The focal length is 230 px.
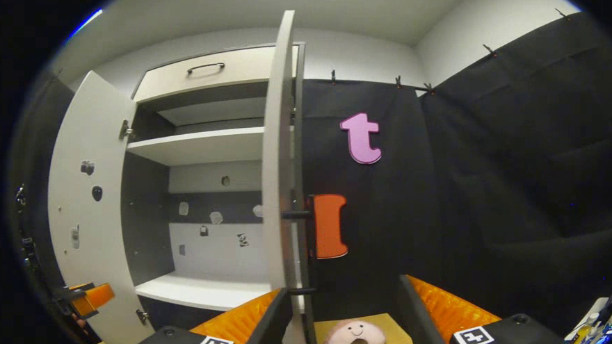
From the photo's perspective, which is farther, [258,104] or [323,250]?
[323,250]

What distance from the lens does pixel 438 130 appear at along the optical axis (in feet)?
3.240

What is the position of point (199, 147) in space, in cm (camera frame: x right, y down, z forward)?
(-29.0, -7.9, 55.1)

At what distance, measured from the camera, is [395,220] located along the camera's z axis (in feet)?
3.032

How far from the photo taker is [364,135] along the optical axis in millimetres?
1032

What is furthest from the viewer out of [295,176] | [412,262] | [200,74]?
[412,262]

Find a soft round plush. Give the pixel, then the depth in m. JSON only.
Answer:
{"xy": [355, 338], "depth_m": 0.537}

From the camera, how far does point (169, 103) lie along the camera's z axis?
553 mm

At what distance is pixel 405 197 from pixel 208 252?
0.878m

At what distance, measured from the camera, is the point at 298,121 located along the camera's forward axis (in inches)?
18.75

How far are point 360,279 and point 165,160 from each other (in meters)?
0.959

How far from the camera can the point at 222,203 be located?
749mm

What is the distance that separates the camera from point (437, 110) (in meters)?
1.004

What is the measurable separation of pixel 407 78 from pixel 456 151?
111.9 centimetres

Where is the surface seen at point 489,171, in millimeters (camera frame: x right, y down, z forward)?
(746, -25, 689)

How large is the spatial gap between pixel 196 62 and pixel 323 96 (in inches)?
28.11

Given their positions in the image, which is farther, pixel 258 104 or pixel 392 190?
pixel 392 190

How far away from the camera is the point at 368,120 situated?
105.7 cm
